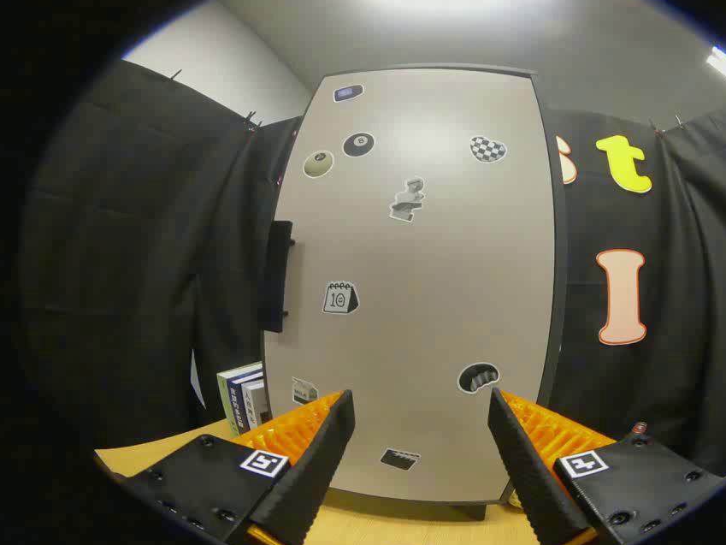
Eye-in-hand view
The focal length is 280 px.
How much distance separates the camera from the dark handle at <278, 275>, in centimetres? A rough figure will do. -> 33 cm
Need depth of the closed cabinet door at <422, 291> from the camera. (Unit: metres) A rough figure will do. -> 0.31 m
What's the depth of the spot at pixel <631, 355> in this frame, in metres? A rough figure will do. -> 0.47 m
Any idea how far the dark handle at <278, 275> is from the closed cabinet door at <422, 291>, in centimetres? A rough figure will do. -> 17 cm
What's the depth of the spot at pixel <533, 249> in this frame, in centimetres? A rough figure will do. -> 27 cm
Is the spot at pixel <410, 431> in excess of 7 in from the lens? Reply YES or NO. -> YES
